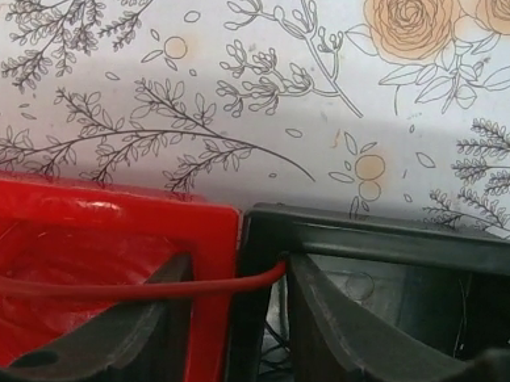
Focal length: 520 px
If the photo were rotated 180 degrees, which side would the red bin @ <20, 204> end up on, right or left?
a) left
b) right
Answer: b
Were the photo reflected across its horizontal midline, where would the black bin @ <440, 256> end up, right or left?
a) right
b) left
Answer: a
